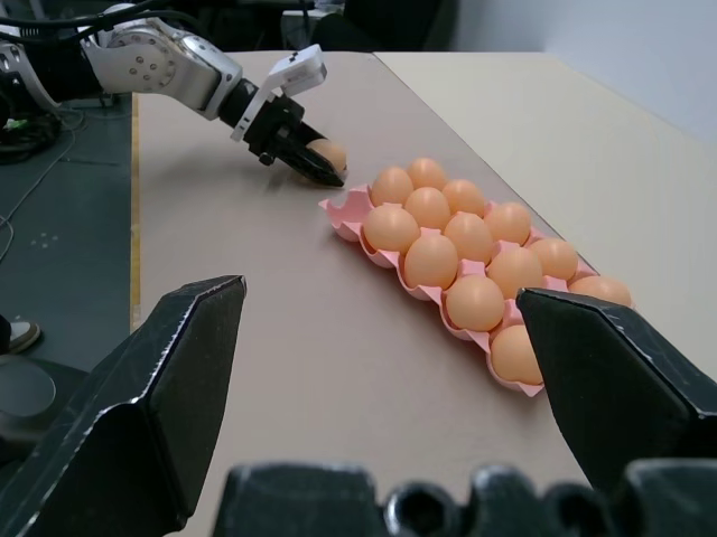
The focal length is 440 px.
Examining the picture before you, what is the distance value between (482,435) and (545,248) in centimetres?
15.5

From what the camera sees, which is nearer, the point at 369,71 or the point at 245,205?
the point at 245,205

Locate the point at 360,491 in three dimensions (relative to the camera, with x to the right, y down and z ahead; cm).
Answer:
(0.1, 2.4, 4.6)

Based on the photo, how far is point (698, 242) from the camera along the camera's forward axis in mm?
450

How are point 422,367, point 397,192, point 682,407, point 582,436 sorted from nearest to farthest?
point 682,407
point 582,436
point 422,367
point 397,192

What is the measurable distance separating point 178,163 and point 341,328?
0.893ft

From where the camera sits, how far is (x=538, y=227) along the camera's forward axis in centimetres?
44.0

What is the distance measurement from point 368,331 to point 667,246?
1.085ft

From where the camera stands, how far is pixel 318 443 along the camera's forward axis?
25.5 centimetres

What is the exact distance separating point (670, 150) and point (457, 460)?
60.1 centimetres

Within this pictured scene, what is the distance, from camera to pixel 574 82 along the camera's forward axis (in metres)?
0.78

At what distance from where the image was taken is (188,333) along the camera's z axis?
0.225 ft

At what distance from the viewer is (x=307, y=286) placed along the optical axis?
13.80 inches

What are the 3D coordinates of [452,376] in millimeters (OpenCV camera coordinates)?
(68, 74, 301)

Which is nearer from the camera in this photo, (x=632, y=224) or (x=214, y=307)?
(x=214, y=307)

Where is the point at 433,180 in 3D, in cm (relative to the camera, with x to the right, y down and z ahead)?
(7.4, -8.0, 40.9)

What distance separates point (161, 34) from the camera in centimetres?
36.5

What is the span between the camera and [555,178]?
0.52 m

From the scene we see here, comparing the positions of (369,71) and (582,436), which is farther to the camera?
(369,71)

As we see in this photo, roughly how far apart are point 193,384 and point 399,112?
1.977 ft

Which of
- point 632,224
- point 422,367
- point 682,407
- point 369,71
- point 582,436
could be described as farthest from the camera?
point 369,71

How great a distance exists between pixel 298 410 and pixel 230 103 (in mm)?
294

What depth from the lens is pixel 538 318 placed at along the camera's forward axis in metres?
0.09
